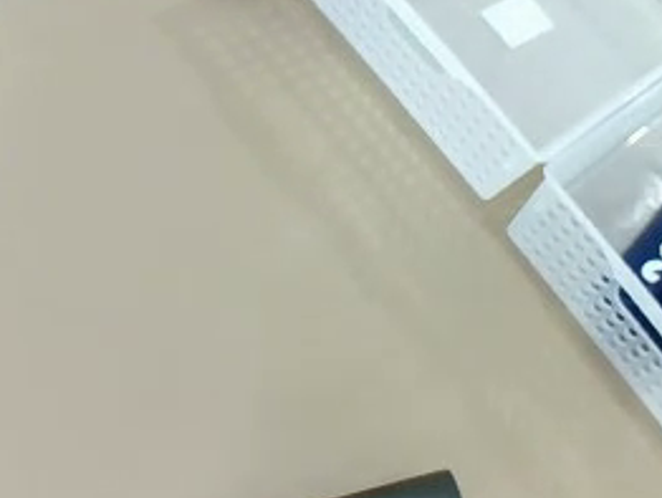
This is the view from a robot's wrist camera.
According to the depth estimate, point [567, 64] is 25.2 inches from the camera.
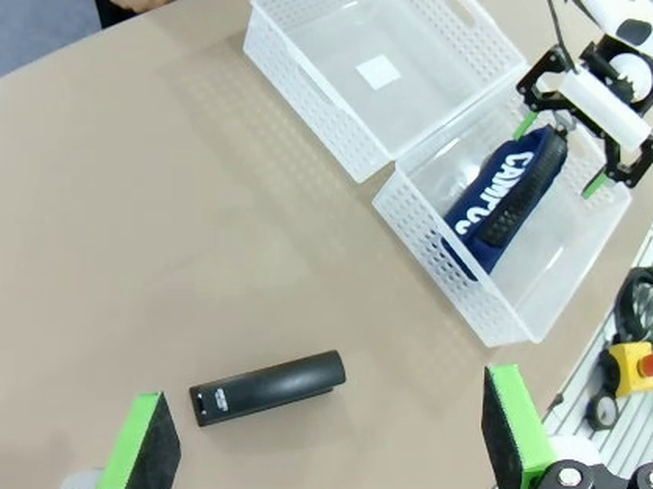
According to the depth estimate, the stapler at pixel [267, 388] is 16.4 inches from the camera.
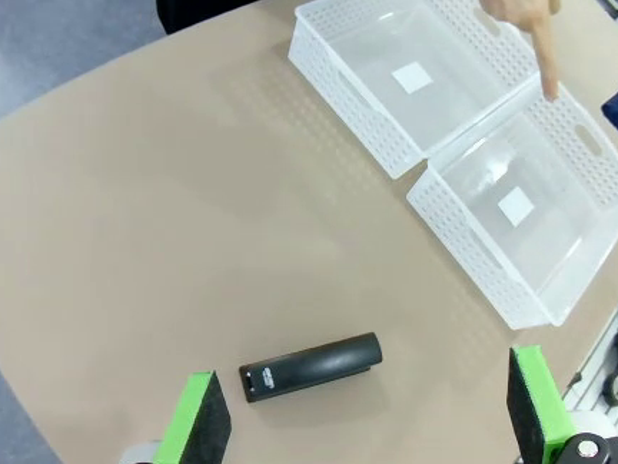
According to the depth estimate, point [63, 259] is 16.8 inches from the camera.
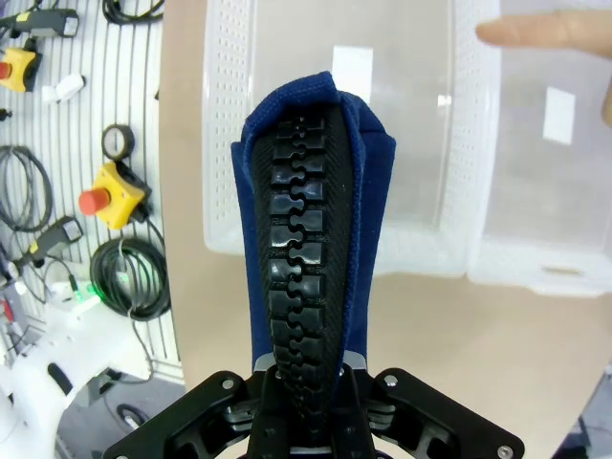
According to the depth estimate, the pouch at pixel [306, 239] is 3.0 inches from the camera.
